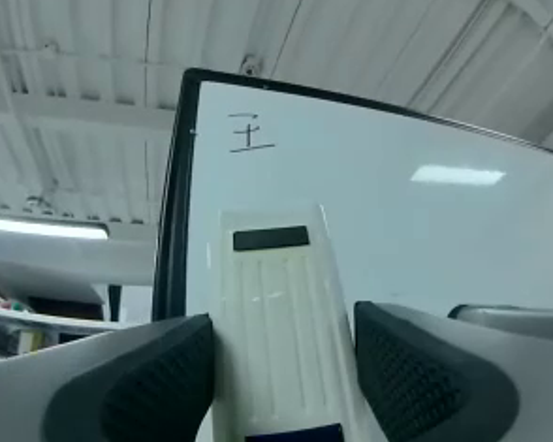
Can you measure point (190, 226) to the cream eraser @ (283, 347), in m? -> 0.122
Could you estimate how far point (397, 190) is from the camera, in m? -> 0.223
Looking at this photo, what's the depth of the cream eraser @ (283, 347), in m? -> 0.097
How far from the camera would you say point (388, 4) is, in m? -> 1.197
If I drew a straight line from point (136, 260) to point (388, 4), how long would it be, in m? -> 3.259
What's the distance to point (324, 179) from the camera position, in m? -> 0.207
In this picture, how far from the camera is point (136, 260), in m? -> 3.008
What is the depth value of point (190, 226), in m? -> 0.194
